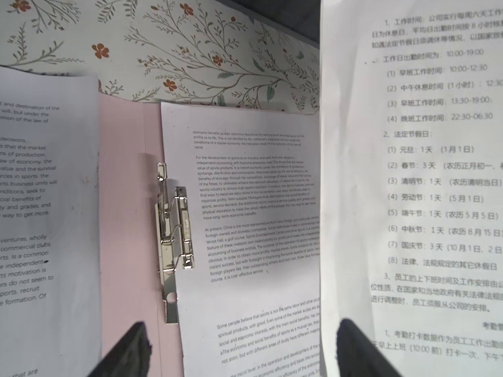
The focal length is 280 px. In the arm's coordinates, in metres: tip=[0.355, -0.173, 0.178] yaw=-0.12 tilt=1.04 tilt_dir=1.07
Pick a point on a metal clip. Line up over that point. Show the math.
Metal clip: pixel (164, 218)
Going straight down, the gripper lands at: (129, 333)
Offset right in the picture ≈ 0.013 m
Offset up in the picture ≈ 0.087 m
Picture right, in the arm's axes = (cos(yaw), sin(yaw)) = (cos(-0.12), sin(-0.12)) = (0.993, -0.120)
Picture up, in the arm's axes = (-sin(yaw), cos(yaw)) = (0.120, 0.993)
Move = offset right × picture right + offset up × picture up = 0.013 × (0.993, -0.120) + 0.087 × (0.120, 0.993) = (0.023, 0.085) m
New position = tip + move = (0.355, -0.173) + (0.023, 0.085) = (0.378, -0.088) m
Length of the move = √(0.023² + 0.085²) = 0.088 m
Already lined up (within 0.02 m)? 0.088 ≥ 0.02, so no
